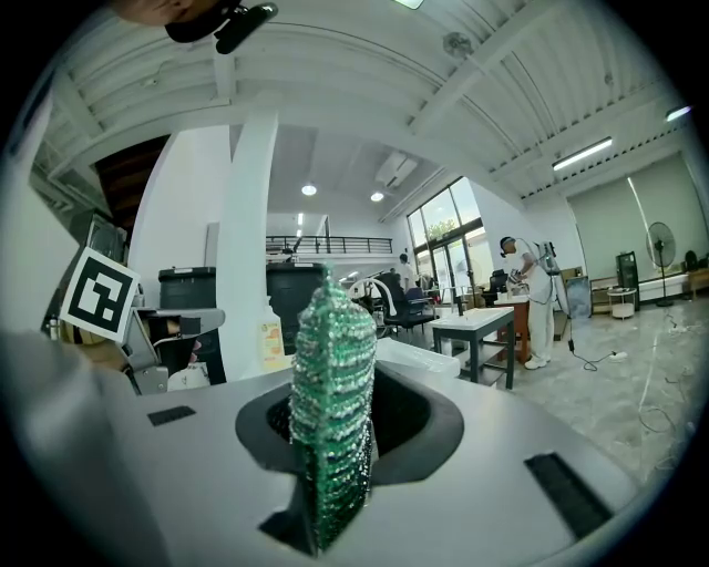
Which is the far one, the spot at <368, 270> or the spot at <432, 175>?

The spot at <368, 270>.

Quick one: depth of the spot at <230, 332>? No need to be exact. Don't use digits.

Two feet.

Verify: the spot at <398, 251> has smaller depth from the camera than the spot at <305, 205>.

No.

